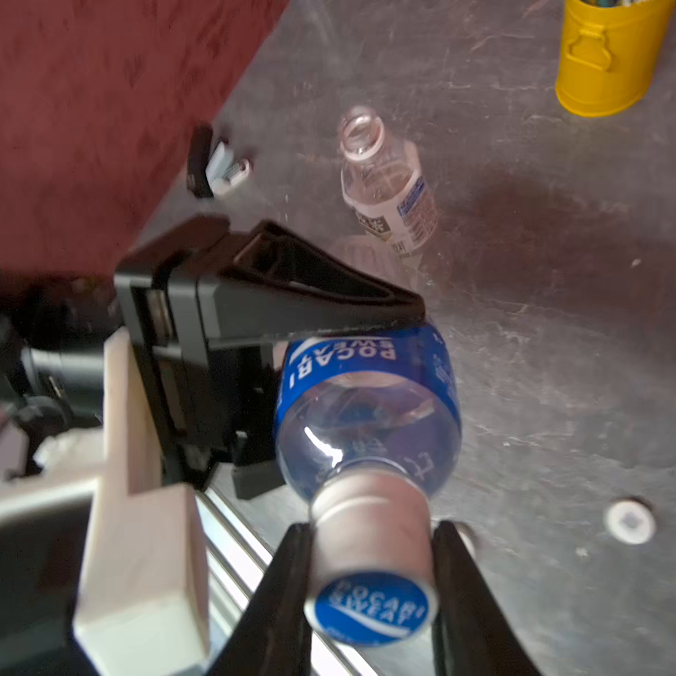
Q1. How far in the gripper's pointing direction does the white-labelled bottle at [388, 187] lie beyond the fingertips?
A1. ~0.219 m

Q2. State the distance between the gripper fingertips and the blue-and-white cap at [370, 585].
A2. ~0.018 m

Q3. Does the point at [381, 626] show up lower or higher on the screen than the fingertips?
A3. lower

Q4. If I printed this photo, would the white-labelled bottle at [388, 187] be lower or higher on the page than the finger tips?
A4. higher

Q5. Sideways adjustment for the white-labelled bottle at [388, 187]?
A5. 0.011 m to the right

